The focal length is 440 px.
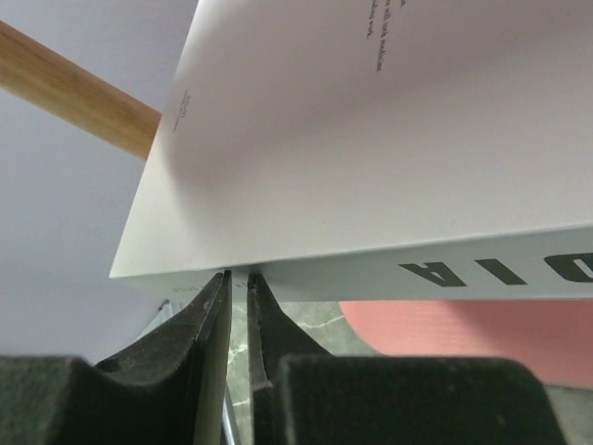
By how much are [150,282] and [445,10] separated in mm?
140

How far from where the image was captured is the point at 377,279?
0.117 meters

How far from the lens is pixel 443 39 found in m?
0.107

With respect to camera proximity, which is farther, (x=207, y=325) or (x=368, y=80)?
(x=368, y=80)

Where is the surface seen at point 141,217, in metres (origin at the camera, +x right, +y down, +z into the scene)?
(-0.070, -0.002, 0.195)

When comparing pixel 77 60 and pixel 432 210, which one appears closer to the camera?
pixel 432 210

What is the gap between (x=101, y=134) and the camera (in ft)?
0.788

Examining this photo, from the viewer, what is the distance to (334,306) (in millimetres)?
414

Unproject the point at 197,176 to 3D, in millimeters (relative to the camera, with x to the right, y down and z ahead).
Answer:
(-39, -18, 172)

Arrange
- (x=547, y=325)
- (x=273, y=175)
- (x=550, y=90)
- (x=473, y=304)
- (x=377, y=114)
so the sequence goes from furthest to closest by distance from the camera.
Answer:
(x=473, y=304) > (x=547, y=325) > (x=273, y=175) > (x=377, y=114) > (x=550, y=90)

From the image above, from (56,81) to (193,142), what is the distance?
0.093 meters

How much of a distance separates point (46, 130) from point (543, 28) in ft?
1.508

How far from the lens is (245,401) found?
43mm

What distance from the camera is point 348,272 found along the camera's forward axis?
11.6 centimetres

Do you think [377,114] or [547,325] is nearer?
[377,114]

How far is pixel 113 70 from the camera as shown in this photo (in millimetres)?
413

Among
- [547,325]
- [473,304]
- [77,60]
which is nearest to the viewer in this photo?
[547,325]

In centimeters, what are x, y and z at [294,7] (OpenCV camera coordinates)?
(-0.1, -8.0, 16.7)

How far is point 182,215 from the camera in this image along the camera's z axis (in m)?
0.169

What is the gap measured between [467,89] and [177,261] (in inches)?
4.24

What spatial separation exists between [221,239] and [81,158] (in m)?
0.387

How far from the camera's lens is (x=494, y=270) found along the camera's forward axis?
96mm
